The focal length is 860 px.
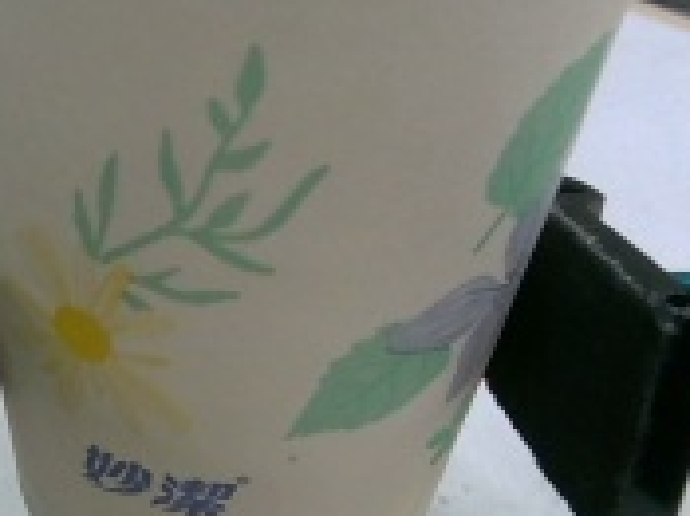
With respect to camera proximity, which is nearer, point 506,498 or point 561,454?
point 561,454

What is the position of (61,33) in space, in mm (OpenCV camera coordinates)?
(-21, -17, 61)

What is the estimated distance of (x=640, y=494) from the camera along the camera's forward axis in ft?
0.279

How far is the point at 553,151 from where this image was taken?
0.261 ft

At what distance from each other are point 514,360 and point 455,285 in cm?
2.4

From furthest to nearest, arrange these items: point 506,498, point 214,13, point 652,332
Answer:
point 506,498 > point 652,332 > point 214,13

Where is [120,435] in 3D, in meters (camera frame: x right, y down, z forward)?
(-0.023, 0.018, 0.084)

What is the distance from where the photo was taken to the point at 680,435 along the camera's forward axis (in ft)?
0.271

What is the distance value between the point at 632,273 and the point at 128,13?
0.052m

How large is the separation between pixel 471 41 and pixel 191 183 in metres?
0.023

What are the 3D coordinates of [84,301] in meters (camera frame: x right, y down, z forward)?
(-0.024, 0.004, 0.076)

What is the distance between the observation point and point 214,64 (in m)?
0.062

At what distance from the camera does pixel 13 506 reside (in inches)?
7.50

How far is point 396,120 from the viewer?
0.067 m

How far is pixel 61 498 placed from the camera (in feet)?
0.306

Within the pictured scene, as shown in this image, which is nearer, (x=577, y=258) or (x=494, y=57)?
(x=494, y=57)

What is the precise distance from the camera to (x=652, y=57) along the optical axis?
0.458 metres

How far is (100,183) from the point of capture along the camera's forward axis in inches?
2.68

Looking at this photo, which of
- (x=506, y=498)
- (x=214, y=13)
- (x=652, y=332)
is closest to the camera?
(x=214, y=13)

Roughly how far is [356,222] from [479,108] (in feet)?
0.042
